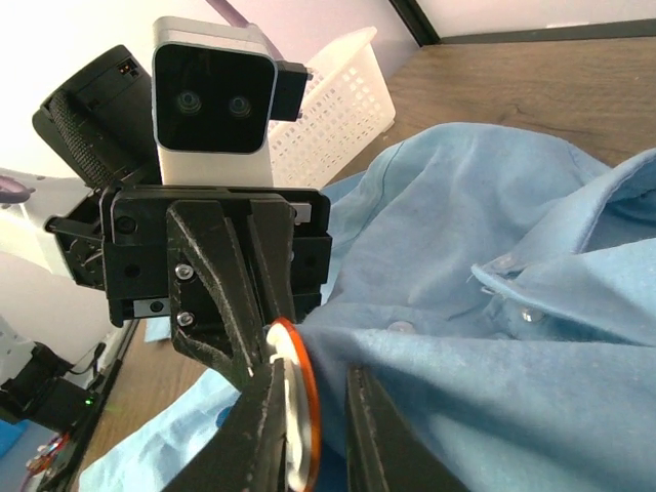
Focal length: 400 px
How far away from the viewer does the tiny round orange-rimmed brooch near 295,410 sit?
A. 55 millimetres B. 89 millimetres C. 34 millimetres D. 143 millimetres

B.

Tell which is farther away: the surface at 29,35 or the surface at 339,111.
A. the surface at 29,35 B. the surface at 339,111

A.

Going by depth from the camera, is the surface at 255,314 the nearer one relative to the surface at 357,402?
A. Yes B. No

B.

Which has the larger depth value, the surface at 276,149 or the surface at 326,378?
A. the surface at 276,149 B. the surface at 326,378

A.

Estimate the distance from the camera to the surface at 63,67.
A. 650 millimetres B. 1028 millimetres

A.

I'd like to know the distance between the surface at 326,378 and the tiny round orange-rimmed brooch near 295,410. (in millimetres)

11 millimetres

